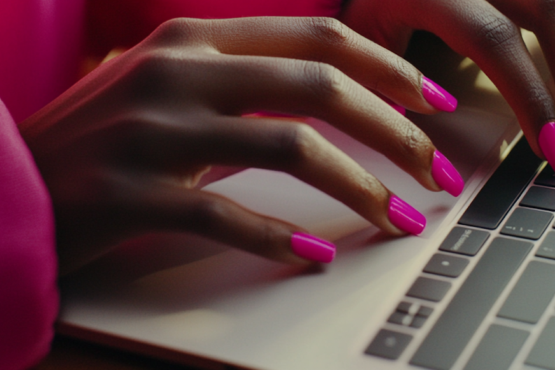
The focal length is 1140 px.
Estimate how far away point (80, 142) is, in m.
0.430
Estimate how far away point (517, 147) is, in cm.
50.3
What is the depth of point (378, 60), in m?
0.465
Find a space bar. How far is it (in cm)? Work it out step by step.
Pixel: (471, 304)
Endpoints: (425, 367), (517, 240)
Size in pixels = √((517 − 425)² + (367 − 240)²) = 157 px
Actual size ≈ 5.5 cm
Distance = focal length × actual size / size in pixels = 1140 × 5.5 / 157 = 39.9 cm
